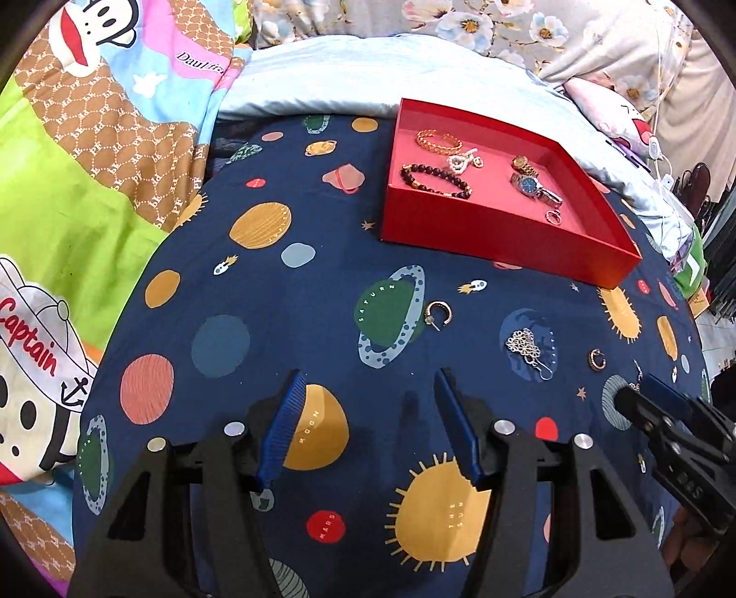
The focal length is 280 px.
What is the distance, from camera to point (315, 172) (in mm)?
261

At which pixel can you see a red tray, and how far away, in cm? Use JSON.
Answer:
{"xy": [483, 229], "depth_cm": 18.2}

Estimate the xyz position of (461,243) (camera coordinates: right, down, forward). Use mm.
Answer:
(67, -41, 196)

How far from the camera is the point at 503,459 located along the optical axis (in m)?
0.064

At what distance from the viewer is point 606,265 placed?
181 millimetres

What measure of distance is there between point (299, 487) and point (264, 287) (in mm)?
126

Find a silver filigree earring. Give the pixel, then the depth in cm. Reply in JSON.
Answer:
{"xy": [527, 345], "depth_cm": 17.0}

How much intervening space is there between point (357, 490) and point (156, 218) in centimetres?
32.4

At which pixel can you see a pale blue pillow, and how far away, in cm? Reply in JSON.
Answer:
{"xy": [321, 77], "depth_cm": 36.9}

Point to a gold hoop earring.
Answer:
(439,314)

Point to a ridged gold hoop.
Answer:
(597,359)

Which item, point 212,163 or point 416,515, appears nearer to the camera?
point 416,515

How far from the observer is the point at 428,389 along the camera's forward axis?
5.96 inches

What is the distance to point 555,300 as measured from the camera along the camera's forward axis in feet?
0.626

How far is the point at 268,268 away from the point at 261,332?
0.049 meters

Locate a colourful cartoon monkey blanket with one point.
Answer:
(92, 161)

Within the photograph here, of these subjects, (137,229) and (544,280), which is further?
(137,229)

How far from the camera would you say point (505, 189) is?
27.6cm

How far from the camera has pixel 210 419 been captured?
0.425 ft

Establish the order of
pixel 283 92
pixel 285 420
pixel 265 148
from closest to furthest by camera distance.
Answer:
pixel 285 420 < pixel 265 148 < pixel 283 92

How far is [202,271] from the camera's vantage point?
18.4cm

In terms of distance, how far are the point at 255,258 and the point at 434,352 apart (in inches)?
5.49

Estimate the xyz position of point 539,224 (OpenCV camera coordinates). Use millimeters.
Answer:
(120, -52, 167)
